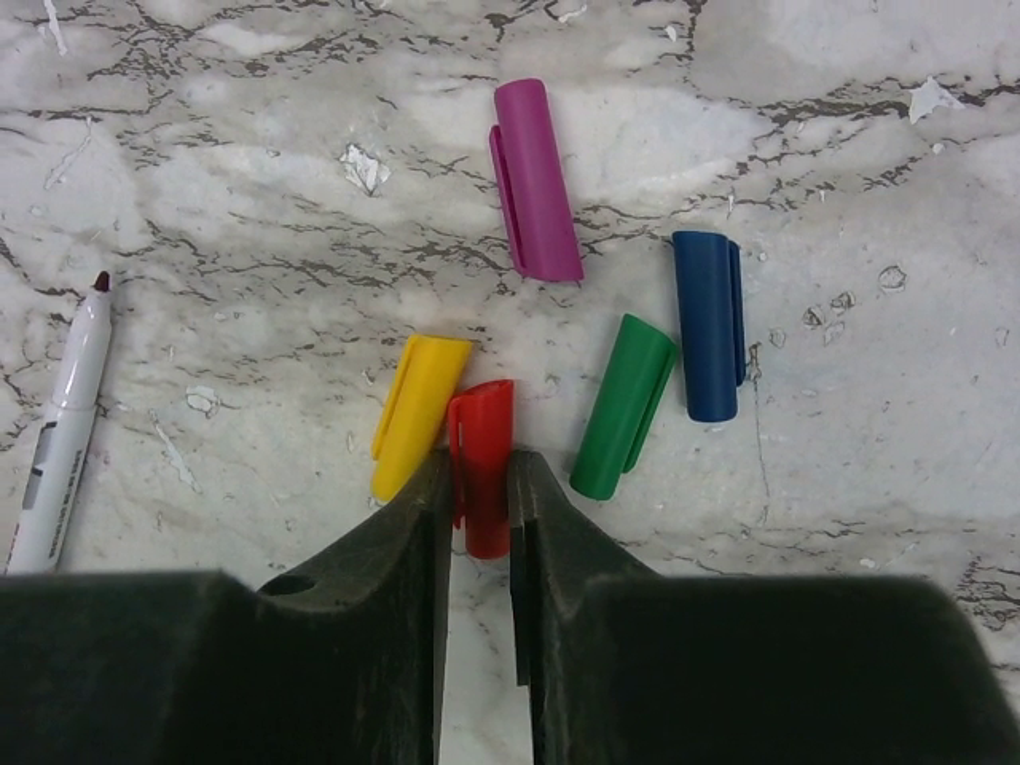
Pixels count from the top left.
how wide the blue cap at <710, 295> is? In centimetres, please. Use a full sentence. The breadth of the blue cap at <710, 295> is about 1.4 cm.
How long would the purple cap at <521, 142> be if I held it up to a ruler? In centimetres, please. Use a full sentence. A ruler laid along the purple cap at <521, 142> would read about 4.1 cm.
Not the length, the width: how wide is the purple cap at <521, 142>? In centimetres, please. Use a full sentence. The estimated width of the purple cap at <521, 142> is 1.4 cm.
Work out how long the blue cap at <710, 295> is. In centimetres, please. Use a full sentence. The object referred to as the blue cap at <710, 295> is roughly 4.1 cm long.
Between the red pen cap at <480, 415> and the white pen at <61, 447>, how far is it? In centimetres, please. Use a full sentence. In the real scene, the white pen at <61, 447> and the red pen cap at <480, 415> are separated by 10.1 cm, point to point.
